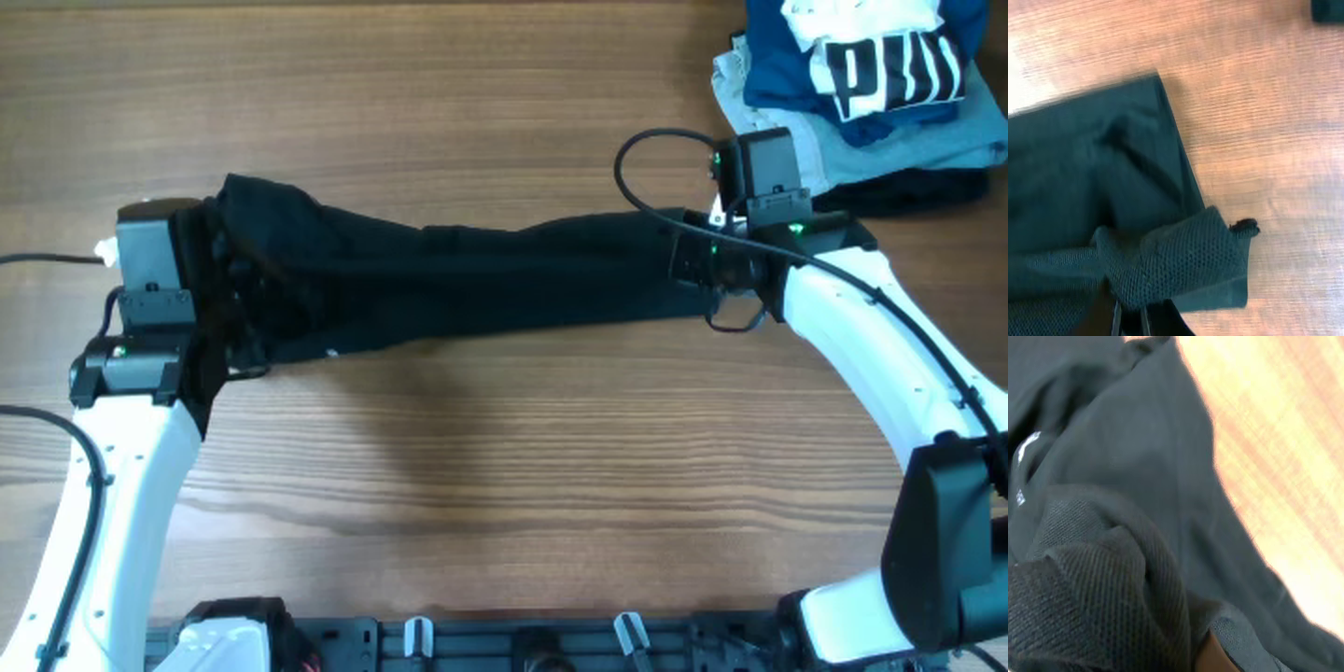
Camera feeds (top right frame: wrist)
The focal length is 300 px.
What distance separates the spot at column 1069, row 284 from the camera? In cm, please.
Its depth is about 17.1 cm.
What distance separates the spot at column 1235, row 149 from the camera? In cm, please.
Its depth is about 17.5 cm.
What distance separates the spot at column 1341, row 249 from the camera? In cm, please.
Its depth is about 17.3 cm.
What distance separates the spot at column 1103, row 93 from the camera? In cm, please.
Its depth is about 17.2 cm.
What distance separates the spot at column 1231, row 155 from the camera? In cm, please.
Its depth is about 17.5 cm.
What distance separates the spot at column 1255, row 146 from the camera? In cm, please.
Its depth is about 17.5 cm.
